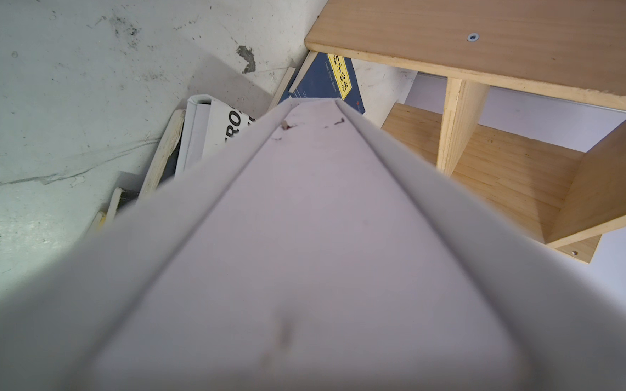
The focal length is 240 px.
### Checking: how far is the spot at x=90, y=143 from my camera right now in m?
The spot at x=90, y=143 has a depth from the camera of 0.204 m.

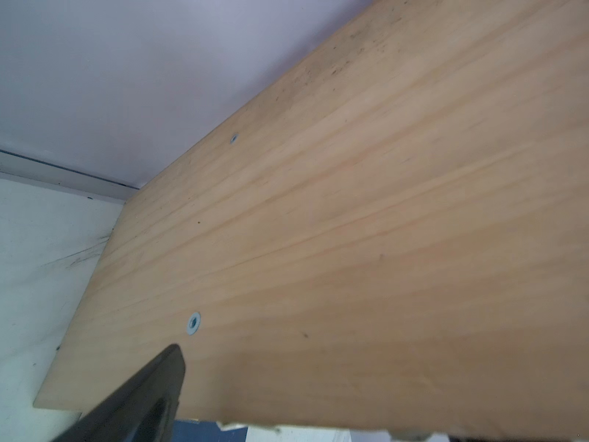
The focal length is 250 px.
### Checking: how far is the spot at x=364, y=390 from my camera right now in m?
The spot at x=364, y=390 has a depth from the camera of 0.069 m.

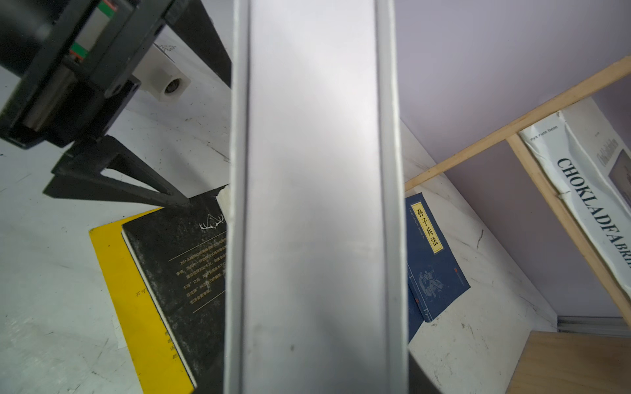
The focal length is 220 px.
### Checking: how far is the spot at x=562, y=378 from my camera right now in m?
The spot at x=562, y=378 has a depth from the camera of 0.369 m.

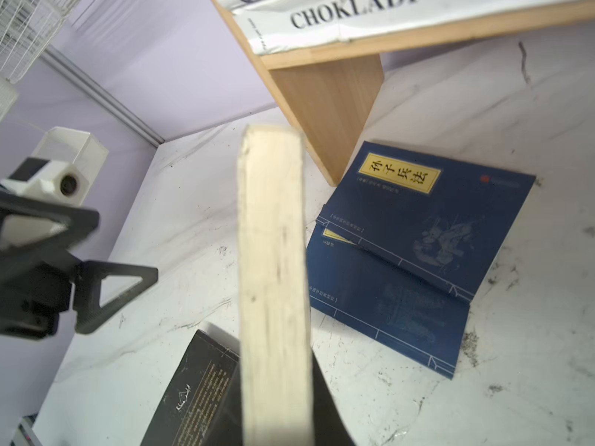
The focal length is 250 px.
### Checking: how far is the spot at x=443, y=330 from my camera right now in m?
The spot at x=443, y=330 has a depth from the camera of 0.253 m.

